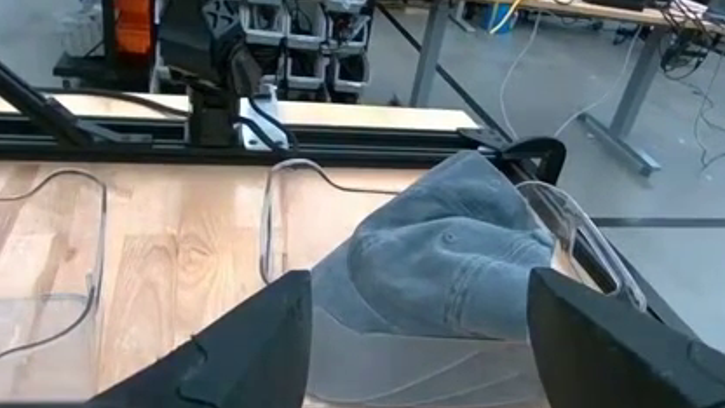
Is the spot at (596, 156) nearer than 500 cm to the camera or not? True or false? true
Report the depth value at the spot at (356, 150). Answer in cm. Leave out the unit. 67.7
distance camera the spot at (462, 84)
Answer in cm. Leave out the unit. 337.4
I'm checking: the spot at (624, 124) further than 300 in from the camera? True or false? false
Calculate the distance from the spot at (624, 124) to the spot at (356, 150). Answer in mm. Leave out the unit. 2732
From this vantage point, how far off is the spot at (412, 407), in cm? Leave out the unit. 38.9
